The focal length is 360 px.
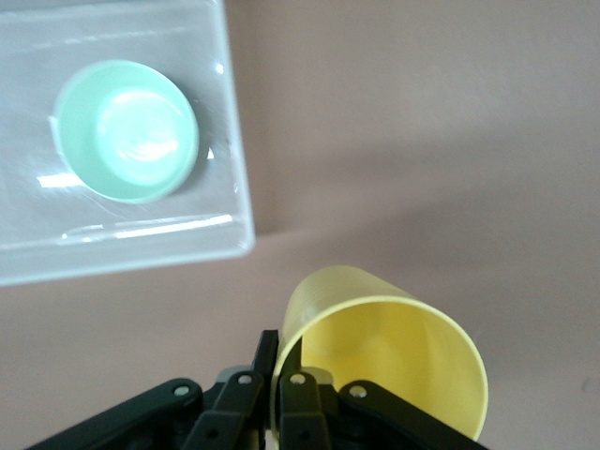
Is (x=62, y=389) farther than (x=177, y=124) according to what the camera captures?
Yes

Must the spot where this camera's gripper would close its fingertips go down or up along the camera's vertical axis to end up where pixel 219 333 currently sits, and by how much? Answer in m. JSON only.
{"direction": "down", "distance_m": 0.053}

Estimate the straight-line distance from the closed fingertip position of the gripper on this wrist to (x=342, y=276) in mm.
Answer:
52

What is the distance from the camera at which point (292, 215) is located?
0.38 meters

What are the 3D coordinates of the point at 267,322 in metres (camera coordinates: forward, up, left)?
(0.403, -0.103, 0.039)

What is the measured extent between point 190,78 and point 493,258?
37.6 centimetres

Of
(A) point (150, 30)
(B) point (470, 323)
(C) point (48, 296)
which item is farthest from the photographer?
(B) point (470, 323)

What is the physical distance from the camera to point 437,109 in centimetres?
37.3

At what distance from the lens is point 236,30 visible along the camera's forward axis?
0.34m

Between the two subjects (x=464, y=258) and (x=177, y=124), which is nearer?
(x=177, y=124)

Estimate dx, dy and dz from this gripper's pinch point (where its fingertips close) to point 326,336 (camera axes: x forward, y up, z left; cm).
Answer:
(5.5, -0.3, -2.5)

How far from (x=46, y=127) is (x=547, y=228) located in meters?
0.54

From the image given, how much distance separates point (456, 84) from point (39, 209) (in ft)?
1.45

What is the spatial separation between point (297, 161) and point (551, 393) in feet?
1.40

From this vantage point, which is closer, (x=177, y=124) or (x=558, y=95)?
(x=177, y=124)

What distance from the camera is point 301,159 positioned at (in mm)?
372

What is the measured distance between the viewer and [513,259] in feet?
1.35

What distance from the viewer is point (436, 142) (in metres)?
0.38

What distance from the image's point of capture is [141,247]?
360mm

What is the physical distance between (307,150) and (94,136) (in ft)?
0.69

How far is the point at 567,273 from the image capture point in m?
0.42

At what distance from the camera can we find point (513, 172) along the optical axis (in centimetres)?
39.3

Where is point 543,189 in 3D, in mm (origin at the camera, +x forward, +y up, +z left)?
(399, 43, -266)

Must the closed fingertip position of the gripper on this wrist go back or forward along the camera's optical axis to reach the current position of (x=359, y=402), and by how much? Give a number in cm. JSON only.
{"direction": "back", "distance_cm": 6.0}

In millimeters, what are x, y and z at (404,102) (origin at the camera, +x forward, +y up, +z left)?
(369, 129, -103)

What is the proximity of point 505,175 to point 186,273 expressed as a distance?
0.36 meters

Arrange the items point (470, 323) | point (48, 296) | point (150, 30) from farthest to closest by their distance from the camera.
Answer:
point (470, 323) > point (48, 296) > point (150, 30)
